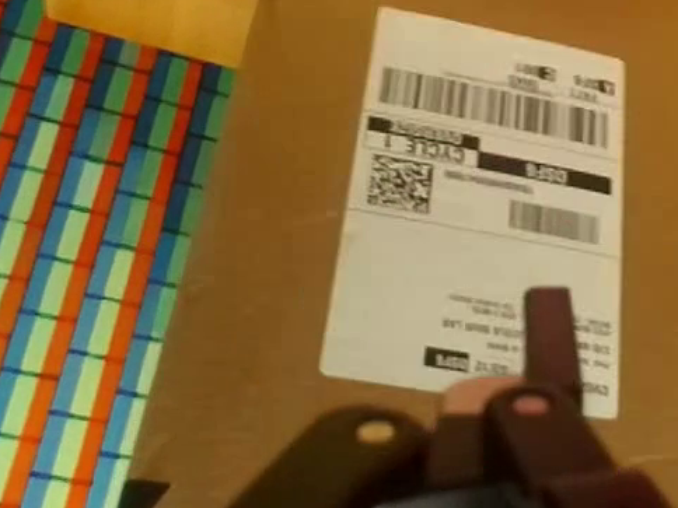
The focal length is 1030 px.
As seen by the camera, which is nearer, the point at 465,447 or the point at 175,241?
the point at 465,447

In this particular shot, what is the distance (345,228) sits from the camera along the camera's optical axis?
1.185 feet

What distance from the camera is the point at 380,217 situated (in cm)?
36.4

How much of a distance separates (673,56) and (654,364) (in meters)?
0.14

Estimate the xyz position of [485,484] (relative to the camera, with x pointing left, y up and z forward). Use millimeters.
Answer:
(-17, -26, 117)

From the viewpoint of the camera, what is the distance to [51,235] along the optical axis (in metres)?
0.82

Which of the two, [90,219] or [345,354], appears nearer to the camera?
[345,354]

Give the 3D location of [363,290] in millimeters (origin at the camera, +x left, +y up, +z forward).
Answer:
(-9, -12, 353)

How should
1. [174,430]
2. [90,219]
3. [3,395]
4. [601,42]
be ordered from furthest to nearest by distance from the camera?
[90,219], [3,395], [601,42], [174,430]

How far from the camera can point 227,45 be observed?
58.4 centimetres

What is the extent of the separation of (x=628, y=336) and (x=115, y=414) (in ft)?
1.70

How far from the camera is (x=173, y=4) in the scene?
0.56 metres

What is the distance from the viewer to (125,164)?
2.802 ft

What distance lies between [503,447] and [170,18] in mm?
489

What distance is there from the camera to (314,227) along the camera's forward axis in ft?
1.18

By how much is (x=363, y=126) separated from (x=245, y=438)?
0.12 metres

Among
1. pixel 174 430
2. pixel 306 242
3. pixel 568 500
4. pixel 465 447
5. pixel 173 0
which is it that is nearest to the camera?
pixel 568 500

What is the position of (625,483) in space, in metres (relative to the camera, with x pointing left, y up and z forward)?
(-0.028, -0.023, 0.100)

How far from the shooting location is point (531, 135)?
0.38 m

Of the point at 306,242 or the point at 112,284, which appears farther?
the point at 112,284

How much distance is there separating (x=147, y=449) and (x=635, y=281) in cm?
17.4

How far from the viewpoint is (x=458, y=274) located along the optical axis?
35.7cm

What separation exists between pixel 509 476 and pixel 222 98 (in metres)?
0.81
